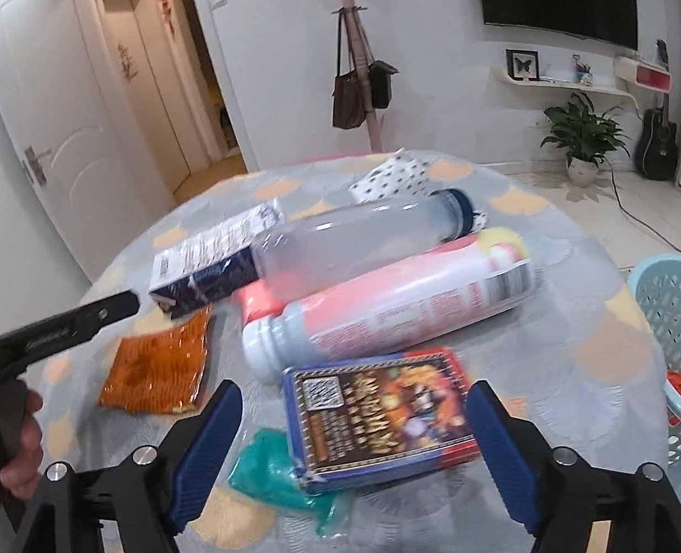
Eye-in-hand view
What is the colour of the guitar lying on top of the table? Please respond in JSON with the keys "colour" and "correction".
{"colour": "black", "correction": "The guitar is not lying on the table; it is upright near the wall in the background."}

Seen from the camera, which is farther off, the teal wad at (269, 472) or the spot at (155, 391)?
The spot at (155, 391)

How much larger is the depth of the spot at (613, 311) than that of the spot at (313, 453) in centimetres?
Around 4.9 cm

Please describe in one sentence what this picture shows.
A gripper with dark blue pads reaches towards assorted packaged items on a round patterned table in a room with white walls.

Check if the spot at (75, 261) is closer to camera than the blue box at (380, 417).
Nope

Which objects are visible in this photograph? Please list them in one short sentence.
The photograph shows a table with boxes, a clear bottle, a pink container and small packets, along with a gripper, a potted plant, a guitar, hanging bags, a basket and a door.

